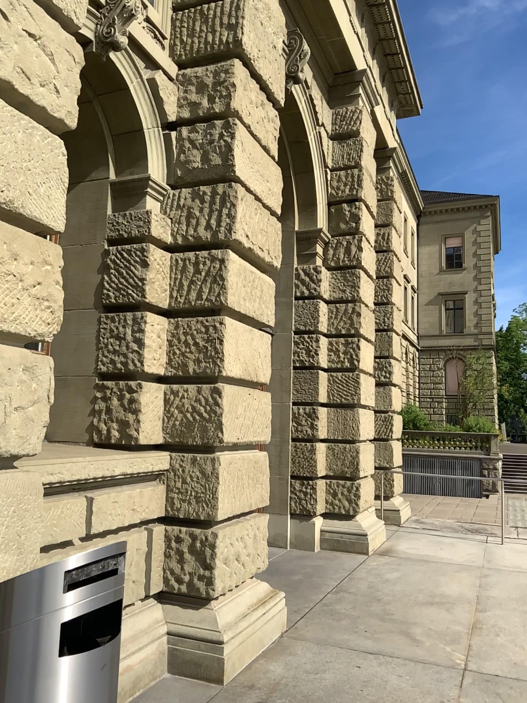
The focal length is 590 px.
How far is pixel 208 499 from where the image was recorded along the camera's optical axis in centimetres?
423

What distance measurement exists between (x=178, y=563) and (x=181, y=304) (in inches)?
72.6

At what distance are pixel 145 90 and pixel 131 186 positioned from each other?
71cm

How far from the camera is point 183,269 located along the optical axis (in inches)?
173

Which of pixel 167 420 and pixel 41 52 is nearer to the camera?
pixel 41 52

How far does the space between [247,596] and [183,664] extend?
2.13 ft

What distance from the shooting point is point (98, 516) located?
11.8 ft

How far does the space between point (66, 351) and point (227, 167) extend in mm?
1849

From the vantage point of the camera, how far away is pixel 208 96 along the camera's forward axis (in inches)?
181

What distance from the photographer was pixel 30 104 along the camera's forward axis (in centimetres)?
251

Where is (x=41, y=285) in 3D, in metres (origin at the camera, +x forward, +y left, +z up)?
(2.56, 0.97, 0.25)

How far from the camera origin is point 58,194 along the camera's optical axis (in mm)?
2646

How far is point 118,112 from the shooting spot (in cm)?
447

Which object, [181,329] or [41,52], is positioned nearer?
[41,52]

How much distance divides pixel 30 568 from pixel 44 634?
722 mm

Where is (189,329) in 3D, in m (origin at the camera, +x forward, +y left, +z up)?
(4.34, 0.54, 0.11)

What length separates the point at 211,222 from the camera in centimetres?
445

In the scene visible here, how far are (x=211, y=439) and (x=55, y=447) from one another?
1.23m

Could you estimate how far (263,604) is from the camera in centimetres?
439

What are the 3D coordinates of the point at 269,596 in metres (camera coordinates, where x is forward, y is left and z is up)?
(4.48, -0.05, -1.92)
